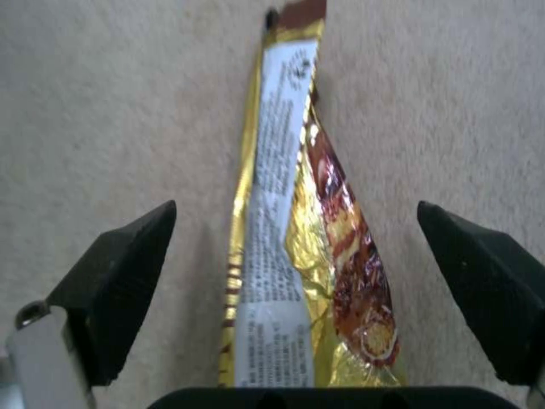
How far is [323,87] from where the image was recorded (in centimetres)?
16.2

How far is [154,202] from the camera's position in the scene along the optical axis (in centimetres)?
14.8

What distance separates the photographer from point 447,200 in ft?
0.479

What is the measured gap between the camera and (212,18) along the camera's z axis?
17.4 cm

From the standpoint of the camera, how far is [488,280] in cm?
8.5
